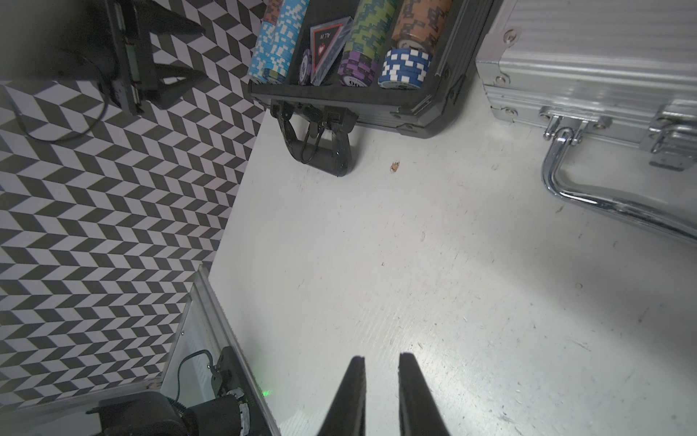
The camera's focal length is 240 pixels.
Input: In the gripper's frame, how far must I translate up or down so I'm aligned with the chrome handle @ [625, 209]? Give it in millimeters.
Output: up: 32
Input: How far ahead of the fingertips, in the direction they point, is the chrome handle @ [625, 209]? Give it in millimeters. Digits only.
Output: 67
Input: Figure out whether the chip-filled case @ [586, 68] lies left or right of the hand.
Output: right
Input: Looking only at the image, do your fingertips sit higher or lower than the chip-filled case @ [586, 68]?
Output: Lower
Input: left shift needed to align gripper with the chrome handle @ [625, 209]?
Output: No
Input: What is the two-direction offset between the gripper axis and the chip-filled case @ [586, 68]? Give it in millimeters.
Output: right: 104, up: 97
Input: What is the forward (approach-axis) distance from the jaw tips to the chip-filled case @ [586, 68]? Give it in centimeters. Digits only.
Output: 7.3
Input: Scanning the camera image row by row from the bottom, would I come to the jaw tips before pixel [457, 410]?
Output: No
